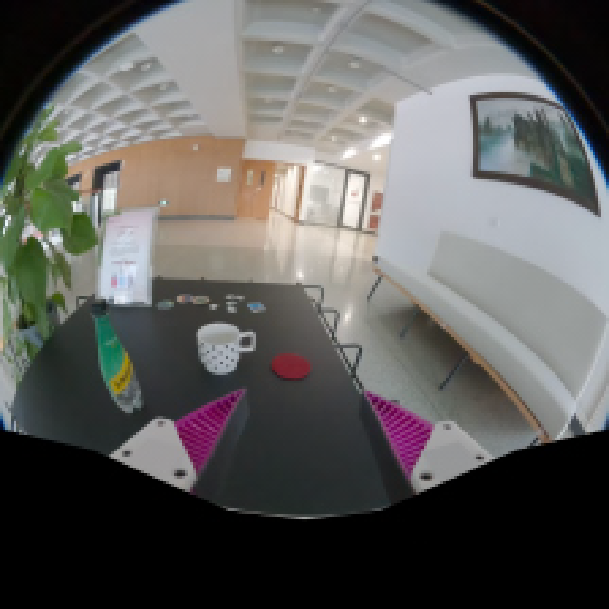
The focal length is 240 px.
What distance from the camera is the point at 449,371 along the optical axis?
3.945 feet

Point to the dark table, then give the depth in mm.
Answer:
(273,422), 375 mm

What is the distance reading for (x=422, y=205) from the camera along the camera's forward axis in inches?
99.98

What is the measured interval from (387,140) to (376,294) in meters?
4.248

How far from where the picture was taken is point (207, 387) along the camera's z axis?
1.384ft

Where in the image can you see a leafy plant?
[33, 232]

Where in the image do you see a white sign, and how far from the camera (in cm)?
[126, 262], 61.9 cm

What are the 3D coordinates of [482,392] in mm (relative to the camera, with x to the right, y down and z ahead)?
(1024, 514, 1001)

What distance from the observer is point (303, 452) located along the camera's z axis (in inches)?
12.75

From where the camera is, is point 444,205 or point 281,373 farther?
point 444,205

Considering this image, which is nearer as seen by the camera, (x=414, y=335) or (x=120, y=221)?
(x=120, y=221)

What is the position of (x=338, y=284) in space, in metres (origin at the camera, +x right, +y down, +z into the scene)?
(0.360, -0.212, 2.535)

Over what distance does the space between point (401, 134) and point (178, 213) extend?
654.0 cm

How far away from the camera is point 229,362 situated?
454mm

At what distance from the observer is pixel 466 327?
96.3 centimetres

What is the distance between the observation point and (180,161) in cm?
570.1

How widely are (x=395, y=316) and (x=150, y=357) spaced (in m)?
1.822

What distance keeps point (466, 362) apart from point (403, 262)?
1999 millimetres

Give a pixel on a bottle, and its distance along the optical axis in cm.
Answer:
[115,362], 26.1 cm

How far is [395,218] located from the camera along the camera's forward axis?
10.503 feet

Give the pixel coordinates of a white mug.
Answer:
(224, 343)

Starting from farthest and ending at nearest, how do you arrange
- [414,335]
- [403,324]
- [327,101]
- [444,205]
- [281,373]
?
[327,101] → [444,205] → [403,324] → [414,335] → [281,373]

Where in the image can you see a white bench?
(504, 333)
